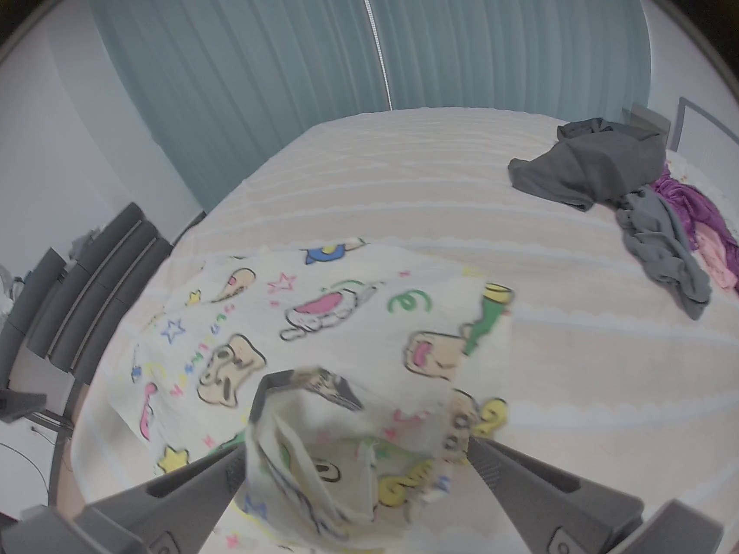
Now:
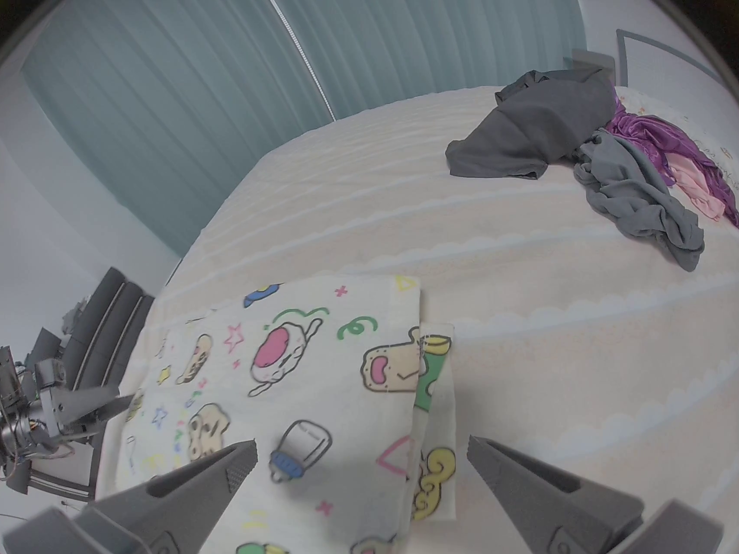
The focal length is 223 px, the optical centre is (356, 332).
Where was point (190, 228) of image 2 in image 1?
[219, 181]
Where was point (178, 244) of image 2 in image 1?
[203, 194]
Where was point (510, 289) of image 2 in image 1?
[557, 290]
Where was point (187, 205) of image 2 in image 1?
[223, 158]
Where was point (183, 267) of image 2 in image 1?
[221, 210]
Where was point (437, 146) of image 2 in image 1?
[499, 159]
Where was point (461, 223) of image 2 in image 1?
[520, 229]
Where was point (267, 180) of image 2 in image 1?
[321, 148]
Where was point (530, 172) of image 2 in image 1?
[580, 204]
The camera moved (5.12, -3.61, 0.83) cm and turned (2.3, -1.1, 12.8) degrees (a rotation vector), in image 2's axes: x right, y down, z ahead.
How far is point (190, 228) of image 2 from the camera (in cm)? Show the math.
Same point in image 1: (219, 181)
Lens distortion: too large to triangulate
Estimated depth: about 148.1 cm
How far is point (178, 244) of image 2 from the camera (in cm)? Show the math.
Same point in image 1: (203, 194)
Lens distortion: too large to triangulate
Estimated depth: about 156.5 cm
